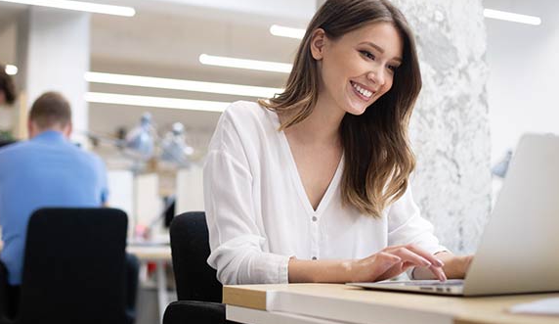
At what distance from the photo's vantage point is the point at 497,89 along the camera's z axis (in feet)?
6.93

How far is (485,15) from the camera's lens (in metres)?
2.06

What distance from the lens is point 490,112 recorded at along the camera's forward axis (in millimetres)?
2069

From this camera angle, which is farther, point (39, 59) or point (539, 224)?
point (39, 59)

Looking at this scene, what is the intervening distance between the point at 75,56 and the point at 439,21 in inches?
220

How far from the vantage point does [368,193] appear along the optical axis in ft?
4.70

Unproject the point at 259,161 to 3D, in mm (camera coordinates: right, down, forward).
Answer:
(-36, -2, 1367)

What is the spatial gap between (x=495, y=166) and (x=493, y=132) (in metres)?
0.09

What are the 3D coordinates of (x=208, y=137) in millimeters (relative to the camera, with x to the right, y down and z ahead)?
(-1244, -429, 13332)

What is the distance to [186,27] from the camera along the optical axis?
32.8 ft

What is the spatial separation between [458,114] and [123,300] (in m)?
1.29

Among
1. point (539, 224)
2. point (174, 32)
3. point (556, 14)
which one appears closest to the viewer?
point (539, 224)

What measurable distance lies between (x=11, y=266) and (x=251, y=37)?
26.4ft

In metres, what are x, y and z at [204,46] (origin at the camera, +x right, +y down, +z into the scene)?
(-1.06, -1.64, 10.79)

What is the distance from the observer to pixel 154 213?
14.1 feet

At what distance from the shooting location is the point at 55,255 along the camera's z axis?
239 cm

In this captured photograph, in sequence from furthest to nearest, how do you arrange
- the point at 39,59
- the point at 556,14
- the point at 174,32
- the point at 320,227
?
1. the point at 174,32
2. the point at 39,59
3. the point at 556,14
4. the point at 320,227

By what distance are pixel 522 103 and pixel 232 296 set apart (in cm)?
140

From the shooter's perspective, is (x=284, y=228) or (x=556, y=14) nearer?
(x=284, y=228)

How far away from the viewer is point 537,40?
2105 millimetres

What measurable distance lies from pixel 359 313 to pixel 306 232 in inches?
22.9

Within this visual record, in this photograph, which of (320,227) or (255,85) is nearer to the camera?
(320,227)

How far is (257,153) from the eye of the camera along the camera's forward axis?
1366 mm
